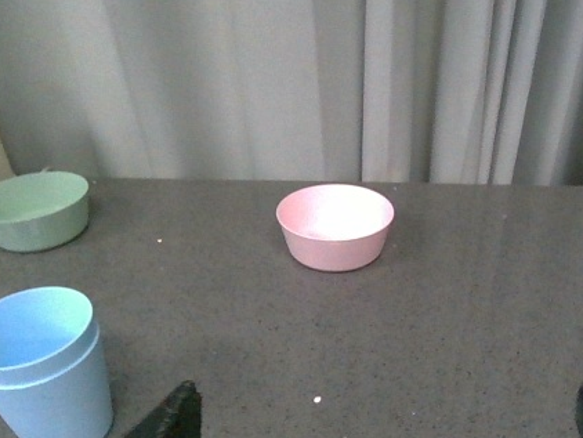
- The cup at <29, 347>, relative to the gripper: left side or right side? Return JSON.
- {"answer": "left"}
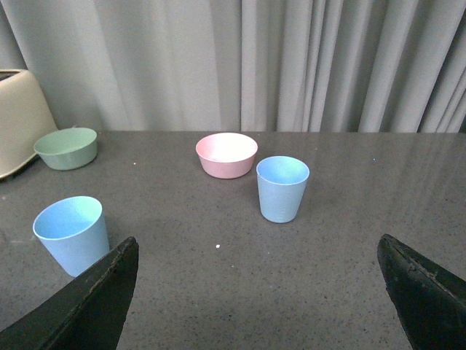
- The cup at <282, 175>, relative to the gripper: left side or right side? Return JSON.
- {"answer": "right"}
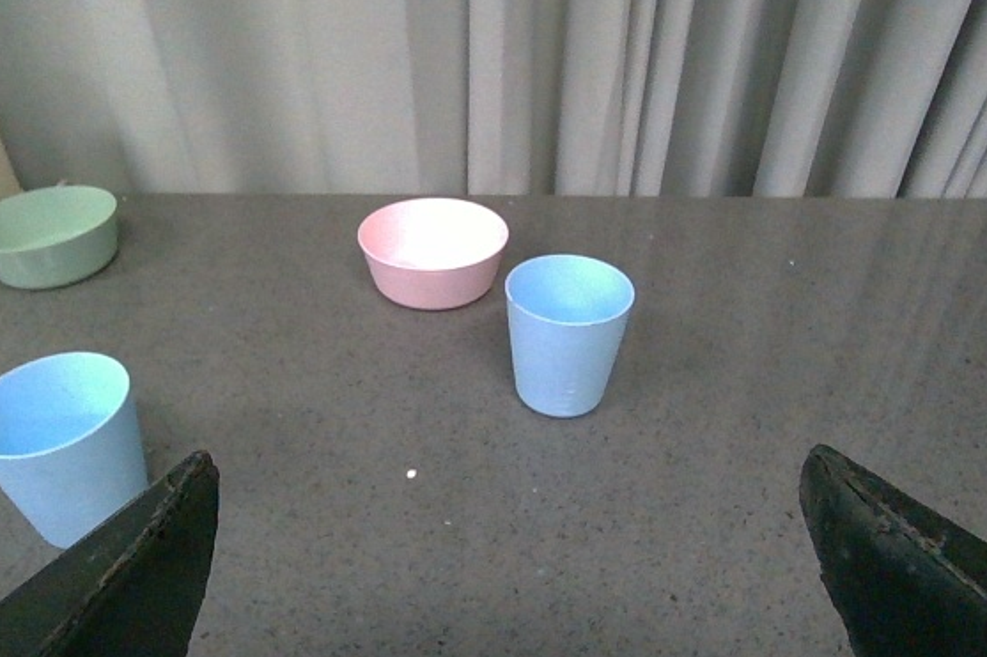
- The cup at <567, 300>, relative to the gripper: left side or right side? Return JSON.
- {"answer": "right"}
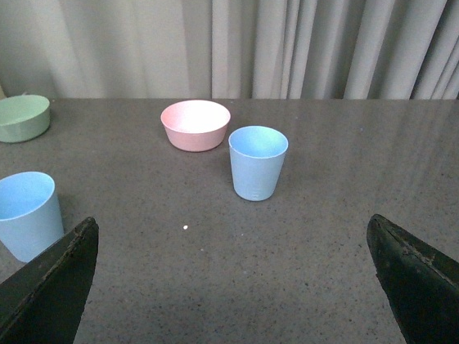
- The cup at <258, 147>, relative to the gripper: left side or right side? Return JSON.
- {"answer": "right"}
